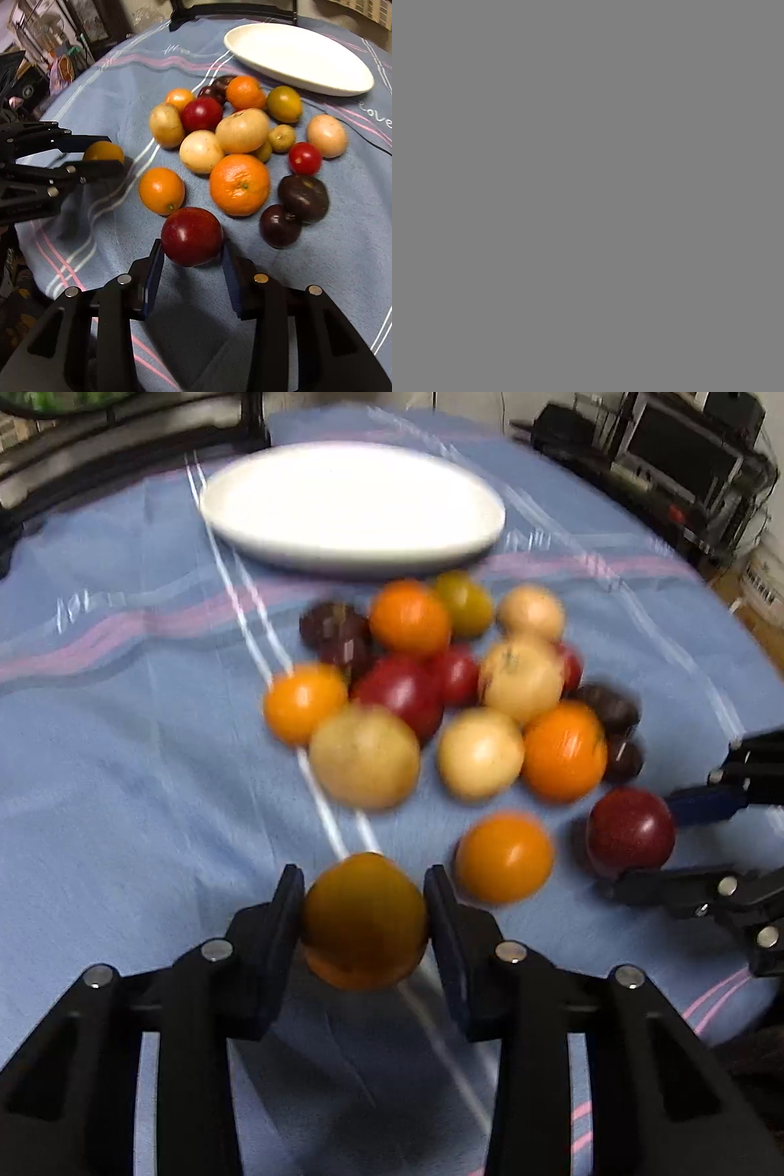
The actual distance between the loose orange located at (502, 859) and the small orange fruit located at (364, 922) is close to 2.6 inches.
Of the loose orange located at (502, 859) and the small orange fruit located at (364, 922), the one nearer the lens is the small orange fruit.
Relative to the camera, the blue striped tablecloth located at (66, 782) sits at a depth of 6.1 inches.
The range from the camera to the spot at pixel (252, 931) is 3.2 inches.
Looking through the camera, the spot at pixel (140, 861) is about 5.8 inches away.
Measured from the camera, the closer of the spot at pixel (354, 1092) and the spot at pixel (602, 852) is the spot at pixel (354, 1092).
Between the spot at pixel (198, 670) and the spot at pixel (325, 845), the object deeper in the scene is the spot at pixel (198, 670).
